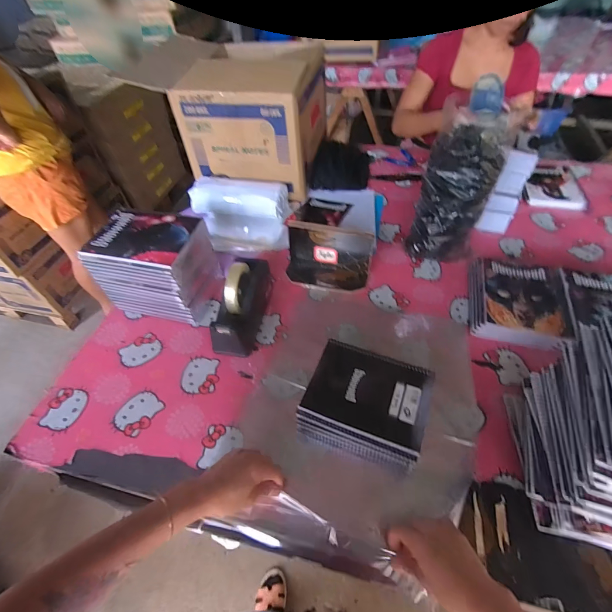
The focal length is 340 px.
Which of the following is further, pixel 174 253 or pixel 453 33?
pixel 453 33

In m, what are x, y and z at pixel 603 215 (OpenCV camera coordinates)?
(0.835, -0.253, 0.952)

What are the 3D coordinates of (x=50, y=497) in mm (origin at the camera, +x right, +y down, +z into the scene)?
(-1053, 786, 1417)

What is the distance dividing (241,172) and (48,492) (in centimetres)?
149.8

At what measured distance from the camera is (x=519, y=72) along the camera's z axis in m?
1.174

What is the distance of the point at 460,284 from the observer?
813 millimetres

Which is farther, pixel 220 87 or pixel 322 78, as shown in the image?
pixel 322 78

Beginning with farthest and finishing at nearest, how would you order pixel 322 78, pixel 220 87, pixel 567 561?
pixel 322 78
pixel 220 87
pixel 567 561

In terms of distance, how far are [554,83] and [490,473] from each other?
2215mm

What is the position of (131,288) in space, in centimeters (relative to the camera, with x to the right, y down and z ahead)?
(-36.4, -3.7, 71.4)

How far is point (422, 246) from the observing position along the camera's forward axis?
0.822 meters

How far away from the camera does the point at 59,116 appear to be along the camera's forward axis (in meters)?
1.516

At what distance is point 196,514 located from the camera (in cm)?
43.9

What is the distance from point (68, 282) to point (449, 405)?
1.977 m

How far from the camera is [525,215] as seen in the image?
962mm

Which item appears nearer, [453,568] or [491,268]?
[453,568]

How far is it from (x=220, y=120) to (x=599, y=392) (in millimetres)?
982

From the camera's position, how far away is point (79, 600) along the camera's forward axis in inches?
13.26

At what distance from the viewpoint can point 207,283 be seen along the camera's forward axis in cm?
78.1

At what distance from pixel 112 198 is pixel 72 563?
2.283 metres

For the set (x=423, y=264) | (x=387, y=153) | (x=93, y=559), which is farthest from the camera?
(x=387, y=153)

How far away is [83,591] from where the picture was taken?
343 millimetres

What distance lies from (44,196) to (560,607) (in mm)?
1930
